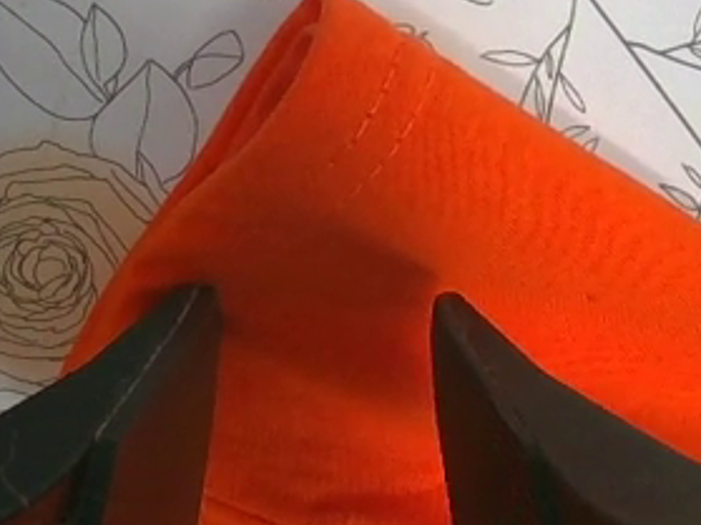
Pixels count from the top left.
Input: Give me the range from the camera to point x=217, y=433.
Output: 16.2cm.
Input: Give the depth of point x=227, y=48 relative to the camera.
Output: 14.0cm.
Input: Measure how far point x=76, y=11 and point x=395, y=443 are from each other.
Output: 8.7cm.
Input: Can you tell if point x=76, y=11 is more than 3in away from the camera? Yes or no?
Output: Yes.
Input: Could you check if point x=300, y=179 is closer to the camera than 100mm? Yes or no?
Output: No.
